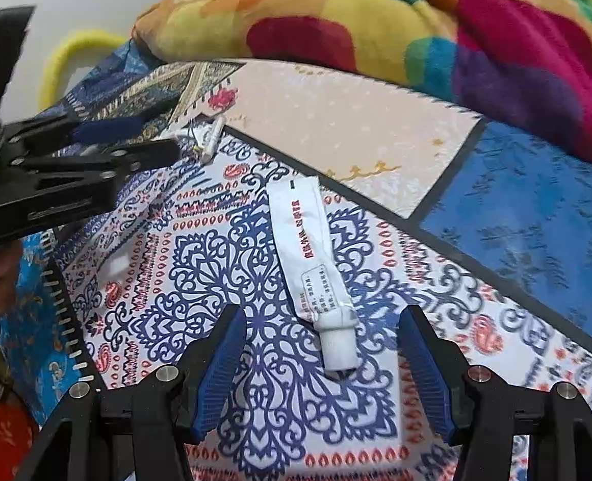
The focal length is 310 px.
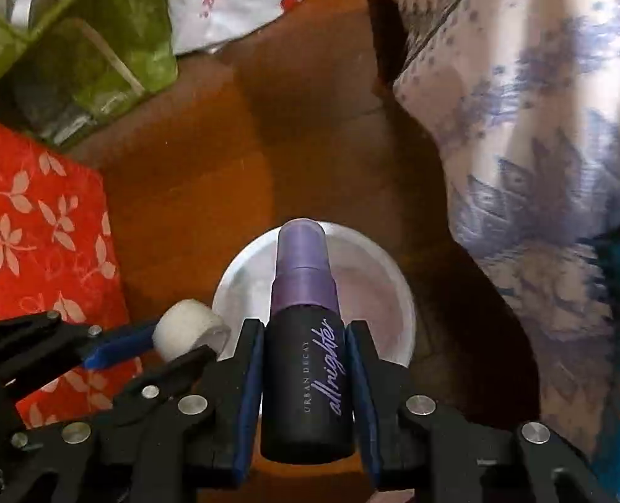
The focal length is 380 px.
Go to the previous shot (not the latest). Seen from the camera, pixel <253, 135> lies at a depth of 20.7 centimetres.
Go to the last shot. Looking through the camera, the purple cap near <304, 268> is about 12.8 centimetres away.
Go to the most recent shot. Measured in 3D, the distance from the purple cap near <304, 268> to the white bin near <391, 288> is 20.5 centimetres.
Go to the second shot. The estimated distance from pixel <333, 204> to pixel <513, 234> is 39.7 centimetres.
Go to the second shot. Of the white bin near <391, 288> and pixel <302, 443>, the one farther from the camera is the white bin near <391, 288>.
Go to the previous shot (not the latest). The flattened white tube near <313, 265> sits 13.7 centimetres from the camera.
